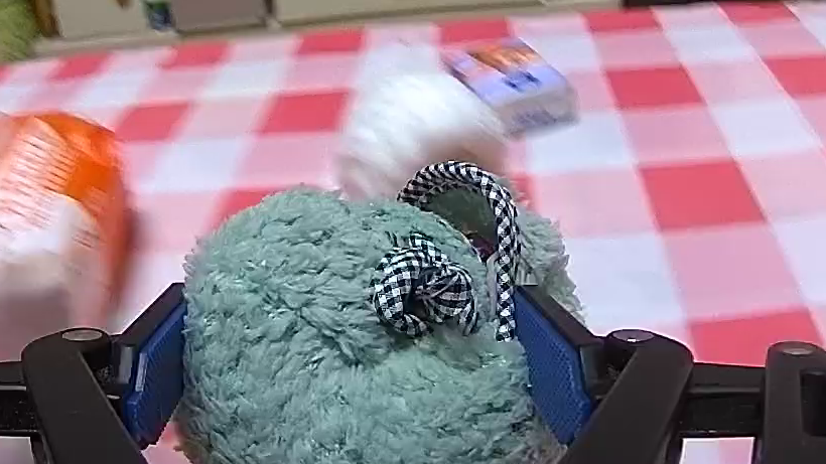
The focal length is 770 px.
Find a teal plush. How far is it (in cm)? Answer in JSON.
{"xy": [309, 406], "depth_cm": 11.0}
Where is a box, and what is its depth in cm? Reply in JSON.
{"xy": [528, 93], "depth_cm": 39.1}
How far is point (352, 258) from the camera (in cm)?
12.3
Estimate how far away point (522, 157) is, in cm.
37.6
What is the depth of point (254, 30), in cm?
148.8
